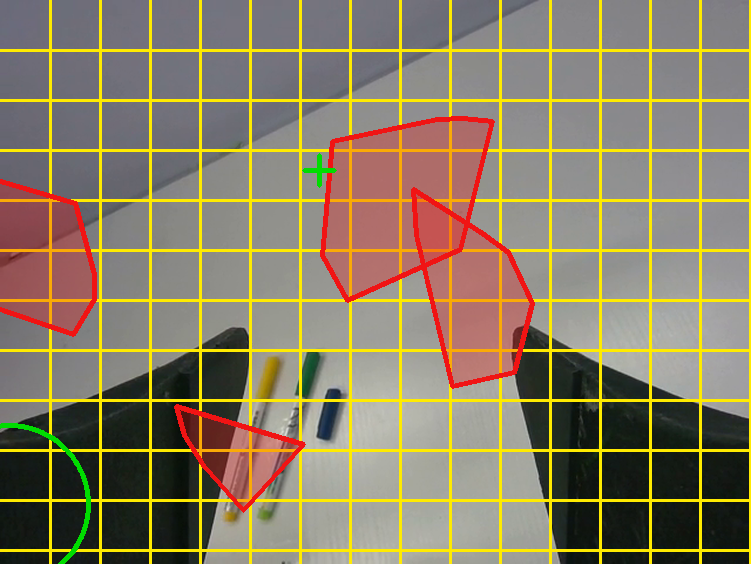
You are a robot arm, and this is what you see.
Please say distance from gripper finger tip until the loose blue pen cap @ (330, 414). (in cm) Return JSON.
{"result_cm": 25.0}
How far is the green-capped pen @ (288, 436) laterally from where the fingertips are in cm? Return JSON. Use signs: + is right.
{"right_cm": -7.9}
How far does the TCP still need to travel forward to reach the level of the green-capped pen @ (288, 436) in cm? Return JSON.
{"result_cm": 6.4}
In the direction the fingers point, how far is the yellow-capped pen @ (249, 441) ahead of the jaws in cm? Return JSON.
{"result_cm": 6.5}
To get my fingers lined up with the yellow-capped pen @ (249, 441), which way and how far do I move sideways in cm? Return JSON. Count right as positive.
{"right_cm": -11.5}
